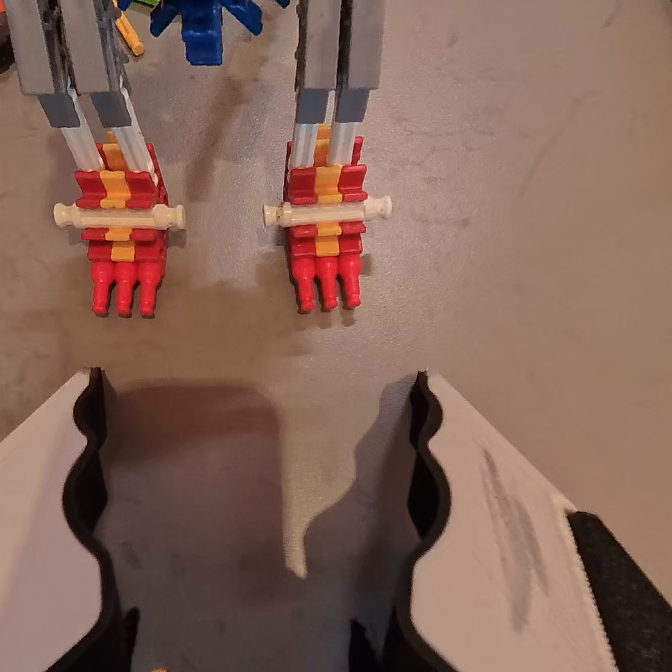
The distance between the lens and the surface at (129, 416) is 6 inches.
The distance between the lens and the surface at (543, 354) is 6 inches.
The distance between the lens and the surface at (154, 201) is 6 inches.
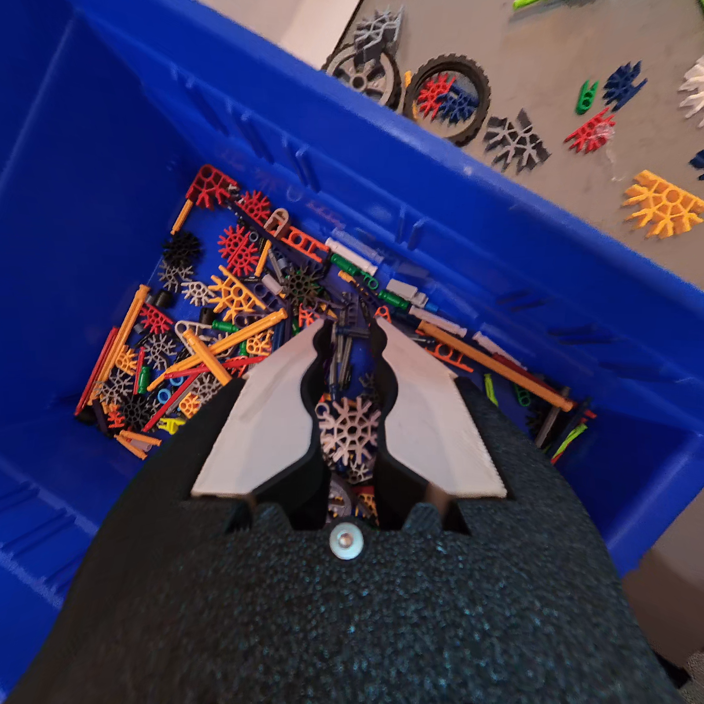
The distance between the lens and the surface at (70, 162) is 5 inches.
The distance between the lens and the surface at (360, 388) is 7 inches.
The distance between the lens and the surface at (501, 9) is 6 inches.
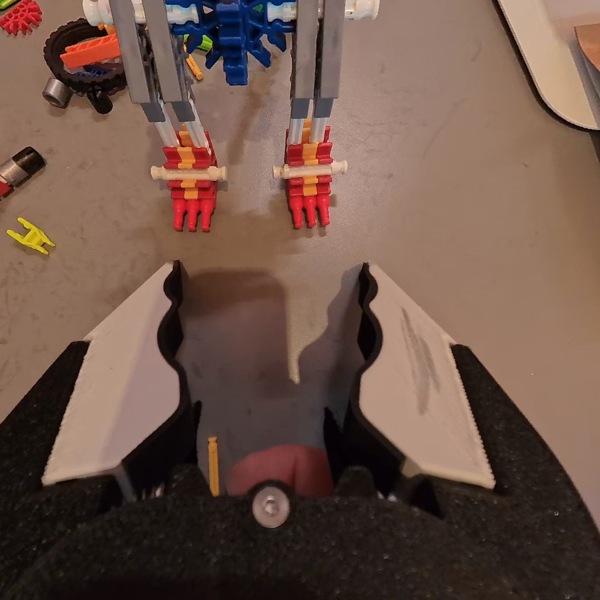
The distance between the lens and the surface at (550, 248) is 6 inches.
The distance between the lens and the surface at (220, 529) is 2 inches.
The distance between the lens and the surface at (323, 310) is 6 inches.
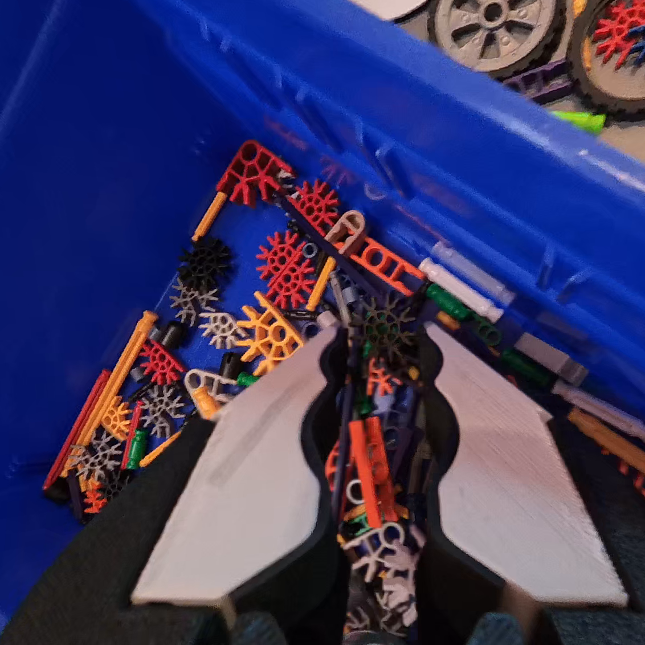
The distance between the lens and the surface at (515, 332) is 6 inches.
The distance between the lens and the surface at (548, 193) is 3 inches.
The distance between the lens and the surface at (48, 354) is 7 inches.
